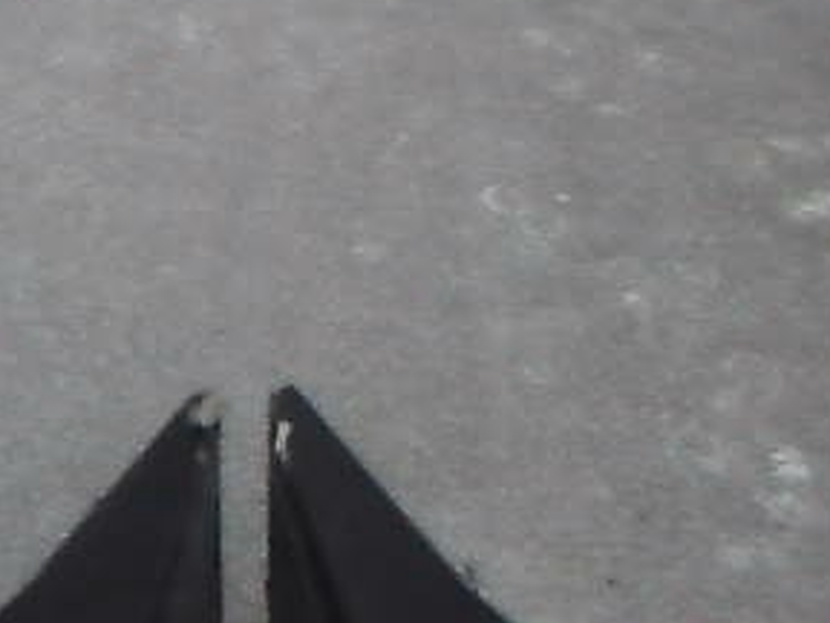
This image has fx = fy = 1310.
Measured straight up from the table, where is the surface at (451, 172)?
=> Approx. 0.0 cm.
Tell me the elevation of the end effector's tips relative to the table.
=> Approx. 11.7 cm.
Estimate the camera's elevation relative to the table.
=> Approx. 21.0 cm.
